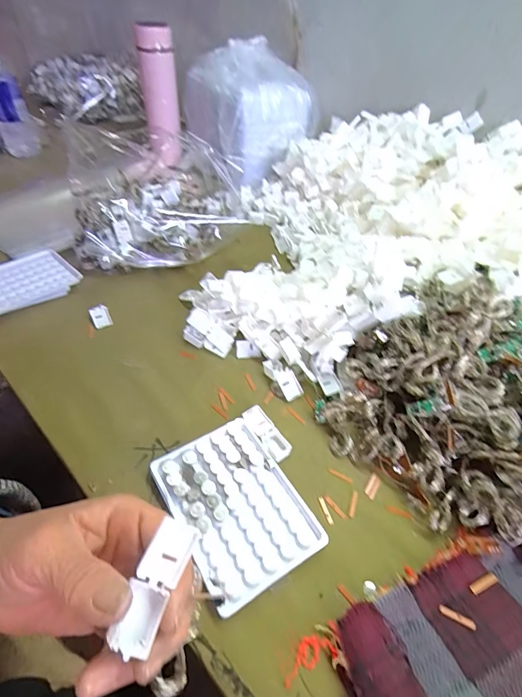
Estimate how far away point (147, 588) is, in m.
0.17
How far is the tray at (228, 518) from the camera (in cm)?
31.2
